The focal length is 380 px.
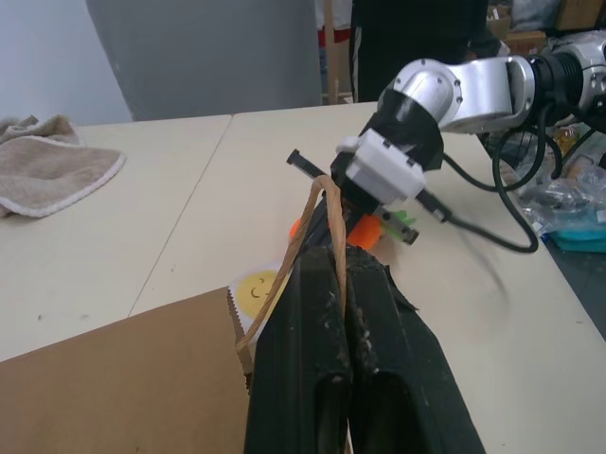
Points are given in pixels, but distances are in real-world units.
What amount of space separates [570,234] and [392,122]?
3.586ft

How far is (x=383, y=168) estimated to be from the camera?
0.733 feet

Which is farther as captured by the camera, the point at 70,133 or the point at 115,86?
the point at 115,86

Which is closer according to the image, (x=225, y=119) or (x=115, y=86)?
(x=225, y=119)

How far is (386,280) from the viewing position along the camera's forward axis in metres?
0.07

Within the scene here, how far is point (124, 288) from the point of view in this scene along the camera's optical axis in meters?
0.36

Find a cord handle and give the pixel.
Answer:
(337, 227)

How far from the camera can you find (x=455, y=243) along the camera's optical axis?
34.8cm

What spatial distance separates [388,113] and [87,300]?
320 mm

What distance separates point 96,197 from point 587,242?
49.14 inches

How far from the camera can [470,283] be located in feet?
1.03

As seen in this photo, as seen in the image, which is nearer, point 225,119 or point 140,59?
point 225,119

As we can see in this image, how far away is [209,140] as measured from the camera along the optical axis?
0.60m

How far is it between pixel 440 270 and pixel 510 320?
6.6cm

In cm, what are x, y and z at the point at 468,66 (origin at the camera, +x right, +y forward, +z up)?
(12.9, 29.1, 12.8)

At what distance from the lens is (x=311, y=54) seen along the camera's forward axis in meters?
0.95

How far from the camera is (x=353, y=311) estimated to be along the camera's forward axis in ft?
0.21

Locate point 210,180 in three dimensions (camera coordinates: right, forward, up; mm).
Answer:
(-123, 499, 66)
